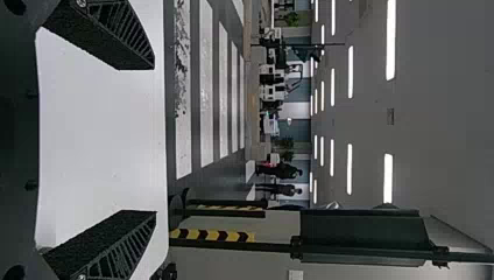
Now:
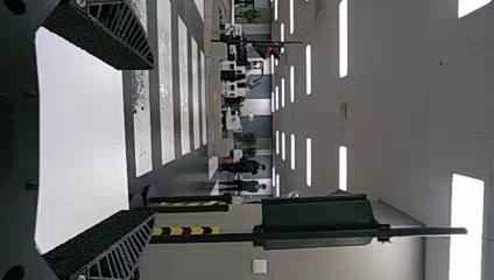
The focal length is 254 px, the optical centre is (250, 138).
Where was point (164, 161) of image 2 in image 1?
[203, 164]
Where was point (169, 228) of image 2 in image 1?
[206, 231]
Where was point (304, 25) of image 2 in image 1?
[347, 25]
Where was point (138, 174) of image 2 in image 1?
[178, 176]
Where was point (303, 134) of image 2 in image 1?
[344, 140]
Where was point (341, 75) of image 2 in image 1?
[388, 77]
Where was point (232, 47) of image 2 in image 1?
[271, 50]
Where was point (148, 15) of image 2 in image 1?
[191, 22]
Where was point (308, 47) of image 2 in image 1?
[350, 48]
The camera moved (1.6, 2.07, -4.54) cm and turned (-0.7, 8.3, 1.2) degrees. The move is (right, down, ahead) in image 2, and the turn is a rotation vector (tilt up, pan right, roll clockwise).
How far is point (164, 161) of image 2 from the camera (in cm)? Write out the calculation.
Same point in image 1: (203, 164)
Lens distortion: small
Without the rotation = (203, 164) rotated by (0.7, -8.3, -1.2) degrees = (164, 163)
Disparity in y = 163 - 161 = 2 px, too small to triangulate
Depth: about 328.7 cm
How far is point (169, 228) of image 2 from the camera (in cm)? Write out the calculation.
Same point in image 1: (206, 231)
Lens distortion: small
Without the rotation = (206, 231) rotated by (0.7, -8.3, -1.2) degrees = (169, 232)
Disparity in y = 232 - 228 = 4 px, too small to triangulate
Depth: about 236.7 cm
